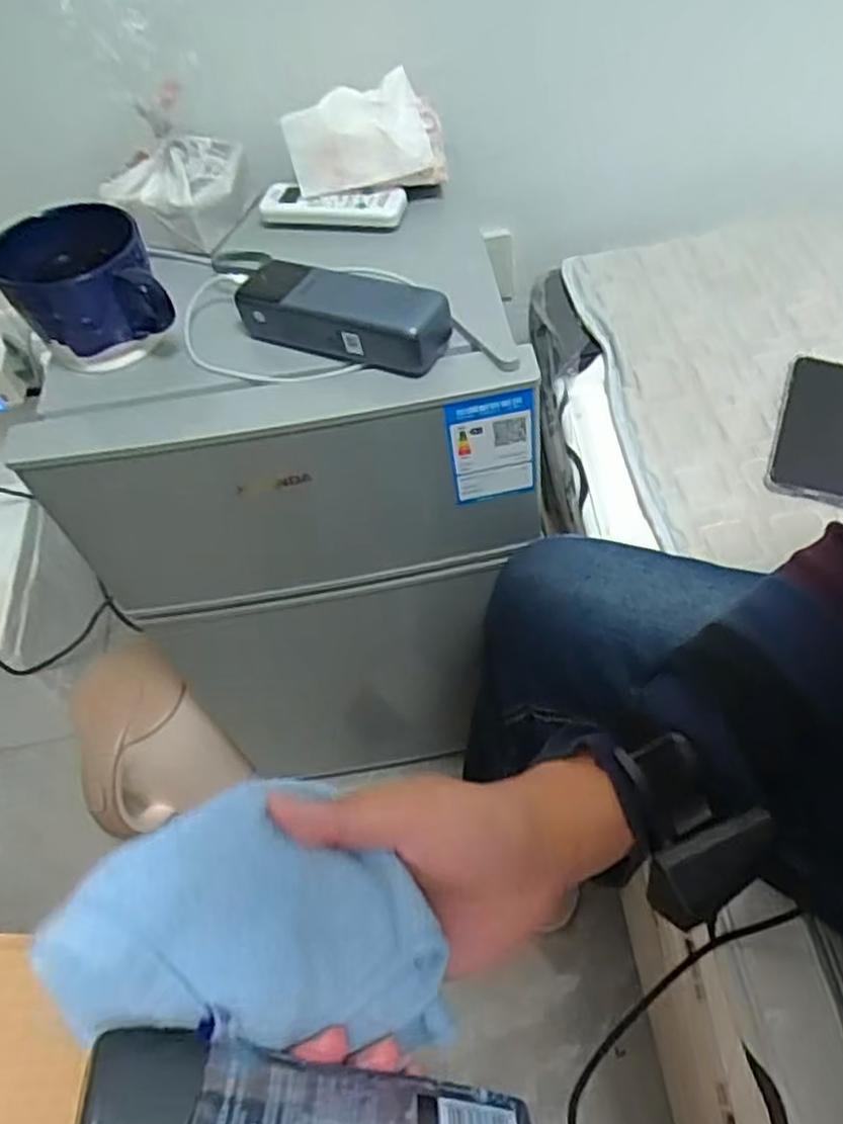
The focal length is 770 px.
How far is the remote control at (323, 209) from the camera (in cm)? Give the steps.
Edges: (259, 204), (406, 210)
Physical size across the line of sight ≈ 12.9 cm
Size in pixels = √((406 − 259)² + (210 − 204)²) = 147 px
Depth = focal length × physical size ÷ size in pixels = 770 × 12.9 ÷ 147 = 67.6 cm
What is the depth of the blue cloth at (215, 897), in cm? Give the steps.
Edges: (30, 947), (447, 945)
Physical size across the line of sight ≈ 16.6 cm
Size in pixels = √((447 − 30)² + (947 − 945)²) = 417 px
Depth = focal length × physical size ÷ size in pixels = 770 × 16.6 ÷ 417 = 30.7 cm
